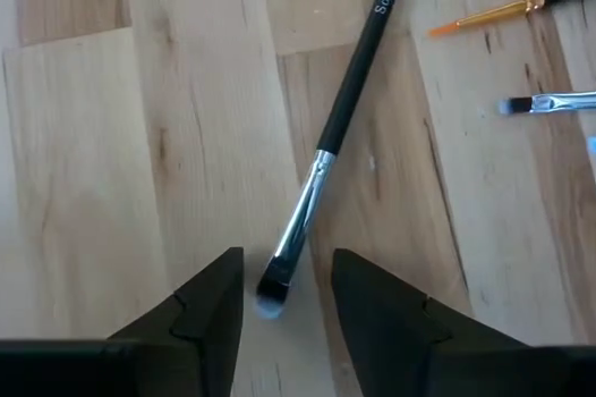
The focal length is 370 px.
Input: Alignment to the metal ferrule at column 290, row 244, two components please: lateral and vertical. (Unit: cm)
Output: left: 0.2 cm, up: 1.0 cm
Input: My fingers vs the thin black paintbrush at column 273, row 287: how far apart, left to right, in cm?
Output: left: 0.7 cm
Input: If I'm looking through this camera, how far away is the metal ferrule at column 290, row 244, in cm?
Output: 10.5 cm
